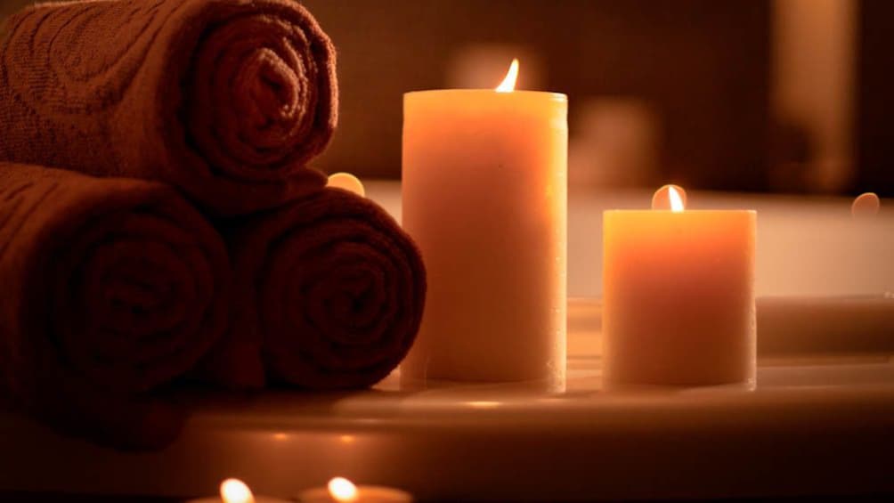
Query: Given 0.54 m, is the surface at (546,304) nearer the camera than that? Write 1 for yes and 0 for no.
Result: 0
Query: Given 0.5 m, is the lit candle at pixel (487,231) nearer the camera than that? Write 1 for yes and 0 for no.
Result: 0
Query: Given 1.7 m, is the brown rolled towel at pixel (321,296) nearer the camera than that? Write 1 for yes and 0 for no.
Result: 1
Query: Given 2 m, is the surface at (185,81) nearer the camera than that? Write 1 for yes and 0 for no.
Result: 1
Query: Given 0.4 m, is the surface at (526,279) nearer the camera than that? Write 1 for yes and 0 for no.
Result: 0
